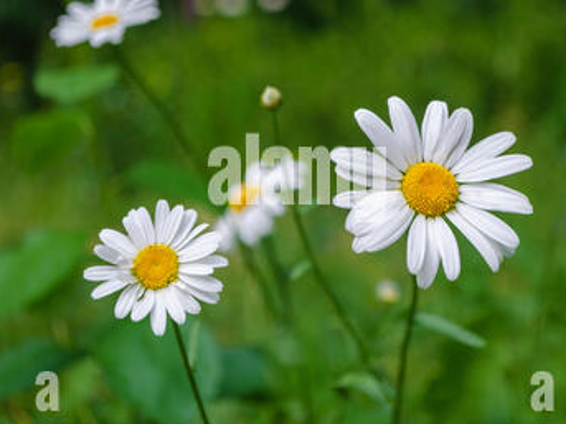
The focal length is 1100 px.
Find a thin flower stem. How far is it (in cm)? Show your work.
Location: (320, 273)
Endpoints: (271, 111), (370, 372)
Apparent size = sqrt((370 - 271)^2 + (372 - 111)^2) = 279 px
Real size: about 8.0 cm
Depth = focal length * real size / apparent size = 1100 * 8.0 / 279 = 31.5 cm
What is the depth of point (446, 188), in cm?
27.4
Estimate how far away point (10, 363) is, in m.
0.378
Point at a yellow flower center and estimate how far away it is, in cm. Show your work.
Location: (429, 188)
Endpoints: (405, 175), (454, 202)
Apparent size = sqrt((454 - 405)^2 + (202 - 175)^2) = 56 px
Real size: about 1.4 cm
Depth = focal length * real size / apparent size = 1100 * 1.4 / 56 = 27.5 cm
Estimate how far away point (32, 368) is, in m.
0.373
